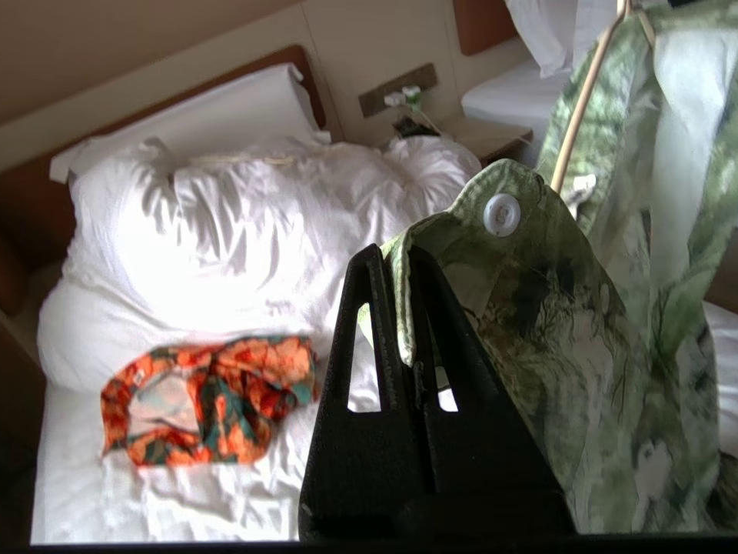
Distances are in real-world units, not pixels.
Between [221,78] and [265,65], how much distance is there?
0.514ft

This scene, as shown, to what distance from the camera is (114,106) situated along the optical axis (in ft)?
4.815

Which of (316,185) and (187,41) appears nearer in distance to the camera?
(316,185)

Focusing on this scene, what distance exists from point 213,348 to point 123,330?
21.8 centimetres

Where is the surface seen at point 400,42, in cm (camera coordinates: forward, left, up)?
(187.1, -11.7, 88.0)

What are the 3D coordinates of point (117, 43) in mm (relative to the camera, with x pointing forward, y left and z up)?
(1428, 746, 691)

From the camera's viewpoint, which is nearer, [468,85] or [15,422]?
[15,422]

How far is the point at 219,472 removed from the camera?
82.4 centimetres

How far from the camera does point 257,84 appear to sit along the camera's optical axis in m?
1.479

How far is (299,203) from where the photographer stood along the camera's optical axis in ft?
3.100

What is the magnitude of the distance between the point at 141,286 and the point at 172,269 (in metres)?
0.098

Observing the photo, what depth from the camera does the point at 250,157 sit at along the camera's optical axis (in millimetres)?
1034

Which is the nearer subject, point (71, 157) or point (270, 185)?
point (270, 185)

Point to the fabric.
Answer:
[570, 323]

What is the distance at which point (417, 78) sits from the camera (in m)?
1.954

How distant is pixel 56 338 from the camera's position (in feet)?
3.496

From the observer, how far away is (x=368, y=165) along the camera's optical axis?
1113 mm

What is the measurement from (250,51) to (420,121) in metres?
0.709
